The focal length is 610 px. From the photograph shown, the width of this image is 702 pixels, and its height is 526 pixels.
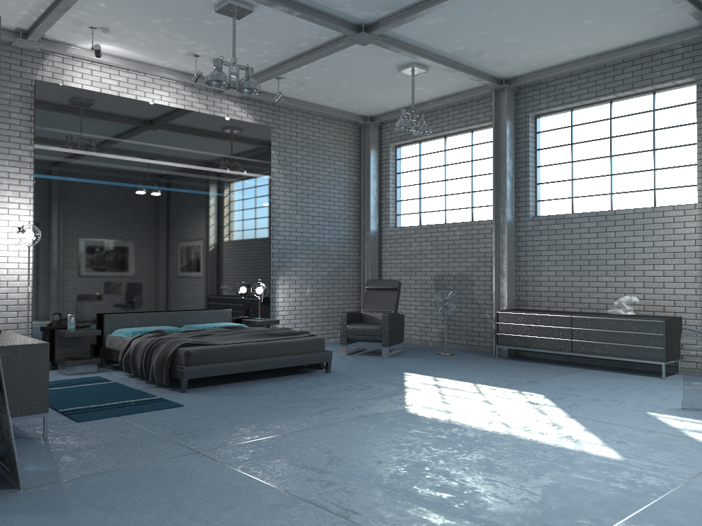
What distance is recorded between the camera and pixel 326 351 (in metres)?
7.17

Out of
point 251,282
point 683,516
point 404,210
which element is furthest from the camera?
point 404,210

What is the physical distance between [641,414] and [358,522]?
3.27 metres

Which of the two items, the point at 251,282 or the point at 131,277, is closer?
the point at 131,277

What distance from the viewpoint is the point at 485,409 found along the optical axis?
5259 mm

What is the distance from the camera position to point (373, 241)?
1079cm

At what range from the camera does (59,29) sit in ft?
23.1

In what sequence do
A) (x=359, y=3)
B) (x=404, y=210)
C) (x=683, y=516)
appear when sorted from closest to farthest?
(x=683, y=516) → (x=359, y=3) → (x=404, y=210)

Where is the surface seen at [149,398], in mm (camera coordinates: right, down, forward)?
(-1871, 1261, 5635)

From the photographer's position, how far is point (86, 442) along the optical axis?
420 cm

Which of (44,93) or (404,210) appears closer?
(44,93)

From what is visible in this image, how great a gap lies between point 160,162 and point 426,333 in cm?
497

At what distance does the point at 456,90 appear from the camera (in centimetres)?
933

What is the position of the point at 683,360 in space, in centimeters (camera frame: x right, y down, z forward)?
(292, 86, 533)

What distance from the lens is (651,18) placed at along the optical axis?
6.69 meters

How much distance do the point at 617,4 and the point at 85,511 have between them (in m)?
6.59

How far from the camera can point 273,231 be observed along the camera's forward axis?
974 centimetres

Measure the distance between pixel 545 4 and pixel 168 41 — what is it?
436 cm

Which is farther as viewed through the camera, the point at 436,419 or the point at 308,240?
the point at 308,240

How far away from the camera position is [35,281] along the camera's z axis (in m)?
7.24

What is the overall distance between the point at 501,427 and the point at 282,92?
6.57 m

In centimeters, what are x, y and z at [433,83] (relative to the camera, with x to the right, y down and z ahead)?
(122, -265, 897)

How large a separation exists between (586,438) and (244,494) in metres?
2.51
